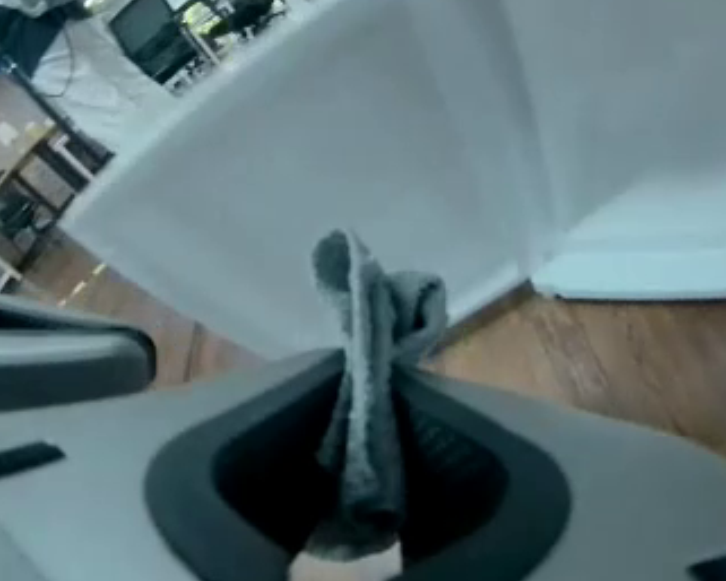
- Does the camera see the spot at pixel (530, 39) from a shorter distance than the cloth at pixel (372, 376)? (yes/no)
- No.
